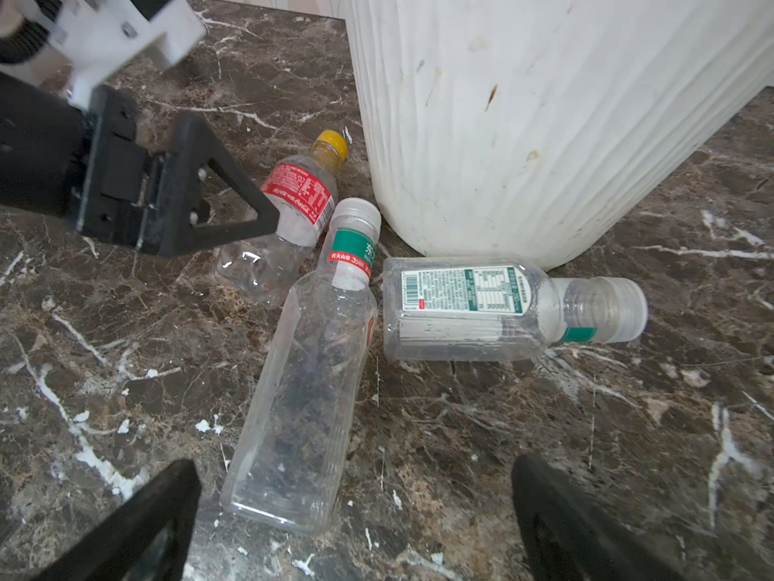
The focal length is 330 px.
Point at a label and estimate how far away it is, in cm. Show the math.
Location: (493, 289)
Opposite edges: (402, 290), (531, 290)
Apparent span = 531 - 402 = 129 px
Physical span ~ 7.7 cm
Distance = focal length * physical span / apparent span = 330 * 7.7 / 129 = 19.7 cm
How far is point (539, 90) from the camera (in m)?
0.126
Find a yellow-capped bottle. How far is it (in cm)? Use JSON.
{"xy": [260, 263], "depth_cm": 24.2}
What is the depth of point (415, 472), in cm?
21.3
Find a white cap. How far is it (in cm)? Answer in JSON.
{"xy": [632, 299], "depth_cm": 19.9}
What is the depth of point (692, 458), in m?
0.200
